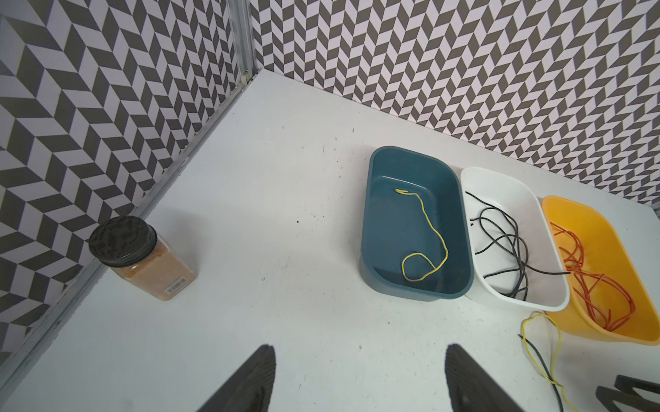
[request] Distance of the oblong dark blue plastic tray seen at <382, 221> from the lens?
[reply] 41.9 centimetres or so.
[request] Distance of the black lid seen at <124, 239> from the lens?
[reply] 21.0 centimetres or so.
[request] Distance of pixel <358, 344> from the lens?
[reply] 31.0 centimetres or so.
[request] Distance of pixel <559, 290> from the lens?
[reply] 35.4 centimetres or so.
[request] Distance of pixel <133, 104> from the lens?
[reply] 32.9 centimetres or so.
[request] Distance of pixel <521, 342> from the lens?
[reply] 36.6 centimetres or so.
